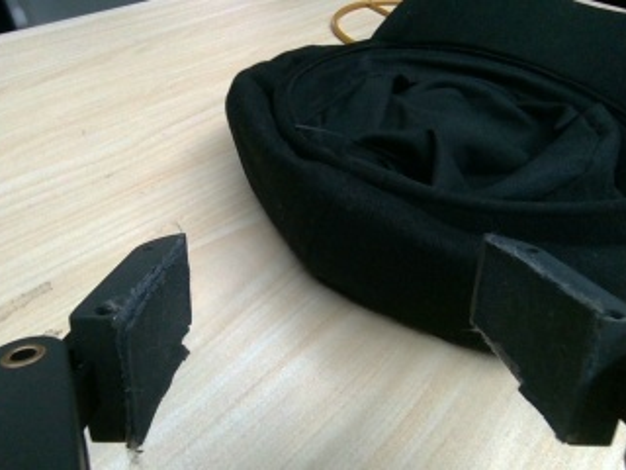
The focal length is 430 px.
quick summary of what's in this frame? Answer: A black fabric item that looks like an upturned hat sits on a light wooden table, with two dark gripper fingers in the foreground.
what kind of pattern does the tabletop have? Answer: It has a light wood grain with fine streaks.
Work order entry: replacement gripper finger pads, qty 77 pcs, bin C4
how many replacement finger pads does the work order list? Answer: It lists 77 pcs.
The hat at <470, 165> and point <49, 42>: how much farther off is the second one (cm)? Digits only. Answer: 14.2
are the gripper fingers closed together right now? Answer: No, they're spread apart.
